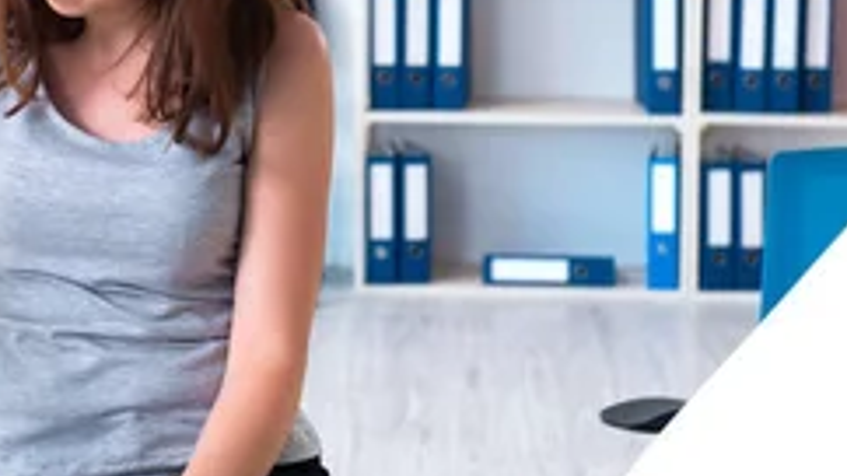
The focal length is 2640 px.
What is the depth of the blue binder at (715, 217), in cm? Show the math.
Opposite edges: (717, 159), (717, 290)
True size ≈ 25.7 cm
Size in the image = 290 - 159 = 131 px
Depth = focal length × true size / size in the image = 2640 × 25.7 / 131 = 517.9 cm
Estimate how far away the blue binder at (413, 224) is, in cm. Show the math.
Opposite edges: (416, 148), (415, 283)
True size ≈ 26.7 cm
Size in the image = √((416 - 415)² + (283 - 148)²) = 135 px
Depth = focal length × true size / size in the image = 2640 × 26.7 / 135 = 522.1 cm
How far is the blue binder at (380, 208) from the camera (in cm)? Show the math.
Opposite edges: (382, 151), (382, 284)
True size ≈ 26.3 cm
Size in the image = 284 - 151 = 133 px
Depth = focal length × true size / size in the image = 2640 × 26.3 / 133 = 522.0 cm
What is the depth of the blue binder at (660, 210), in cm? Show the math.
Opposite edges: (662, 148), (661, 291)
True size ≈ 28.0 cm
Size in the image = √((662 - 661)² + (291 - 148)²) = 143 px
Depth = focal length × true size / size in the image = 2640 × 28.0 / 143 = 516.9 cm
